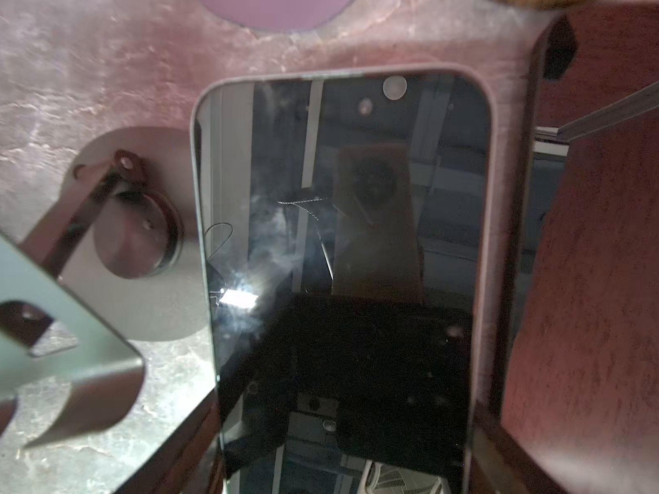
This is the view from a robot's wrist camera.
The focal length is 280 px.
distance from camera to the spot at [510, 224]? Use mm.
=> 97 millimetres
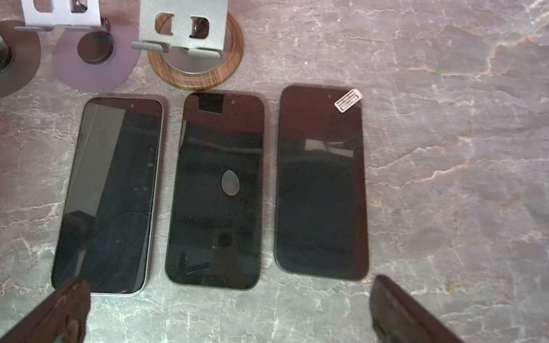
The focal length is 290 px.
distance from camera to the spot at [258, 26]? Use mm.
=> 284 millimetres
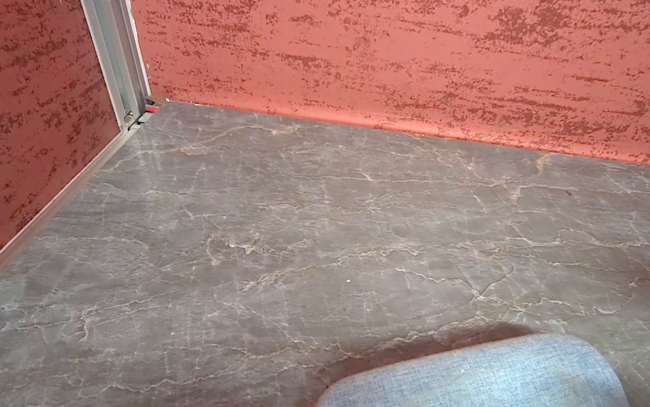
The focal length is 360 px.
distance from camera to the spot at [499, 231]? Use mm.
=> 307 millimetres
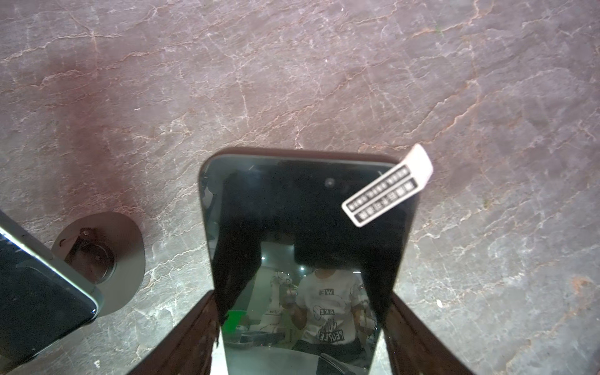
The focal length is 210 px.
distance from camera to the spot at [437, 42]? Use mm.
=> 227 millimetres
